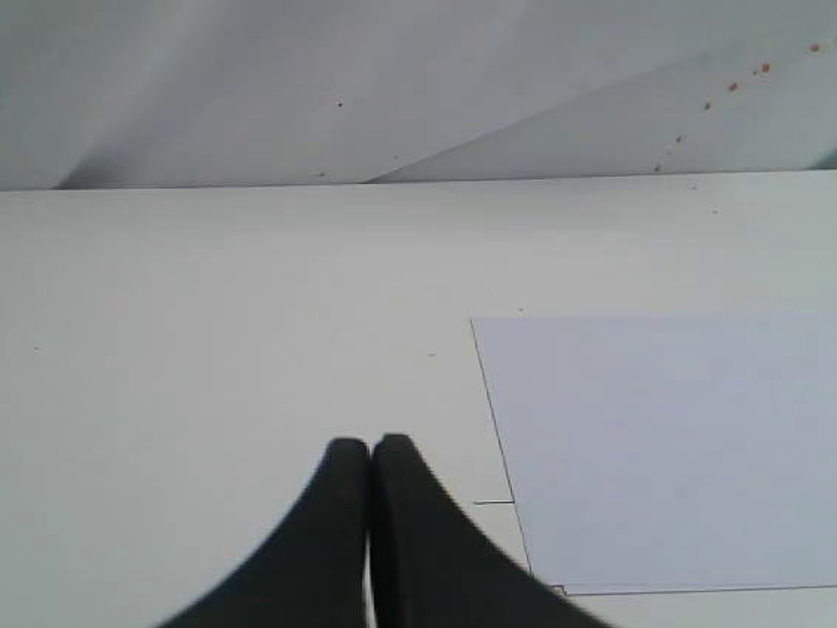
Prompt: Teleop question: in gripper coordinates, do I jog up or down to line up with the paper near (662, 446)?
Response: Down

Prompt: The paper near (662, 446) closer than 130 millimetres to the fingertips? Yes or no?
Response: No

